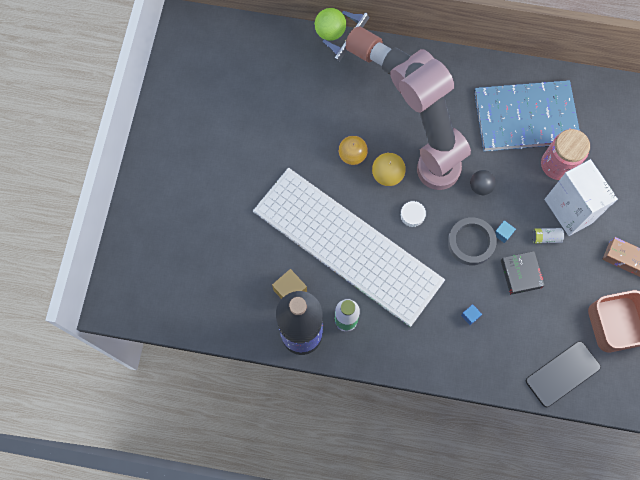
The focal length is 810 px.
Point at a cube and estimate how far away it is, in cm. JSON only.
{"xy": [504, 231], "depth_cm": 178.8}
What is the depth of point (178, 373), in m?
2.35
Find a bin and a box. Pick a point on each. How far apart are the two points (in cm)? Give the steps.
Bin: at (616, 321), depth ≈ 176.0 cm
Box: at (580, 197), depth ≈ 167.4 cm
Offset in the image plane ≈ 28.4 cm
Depth offset = 176.0 − 167.4 = 8.6 cm
Straight-line distance = √(offset in the image plane² + depth offset²) = √(28.4² + 8.6²) = 29.7 cm
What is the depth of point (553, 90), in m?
1.90
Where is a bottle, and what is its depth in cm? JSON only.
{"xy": [346, 315], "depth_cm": 163.9}
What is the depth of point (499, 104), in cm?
188.7
